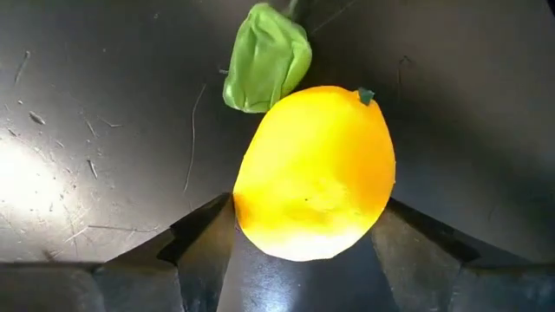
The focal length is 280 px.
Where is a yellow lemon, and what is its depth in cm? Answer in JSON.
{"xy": [315, 182], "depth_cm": 8.1}
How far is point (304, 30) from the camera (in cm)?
10.0
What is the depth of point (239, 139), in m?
0.122
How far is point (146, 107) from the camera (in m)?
0.121
